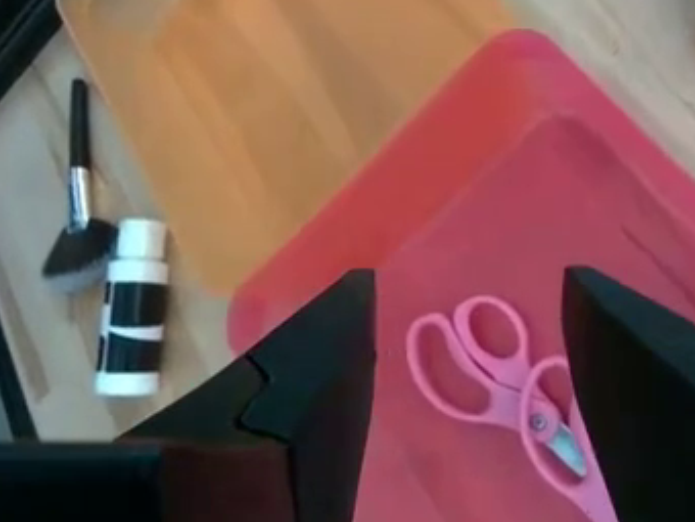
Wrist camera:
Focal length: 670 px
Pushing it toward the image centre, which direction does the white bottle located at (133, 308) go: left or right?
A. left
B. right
B

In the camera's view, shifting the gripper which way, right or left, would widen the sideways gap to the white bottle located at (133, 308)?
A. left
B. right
B

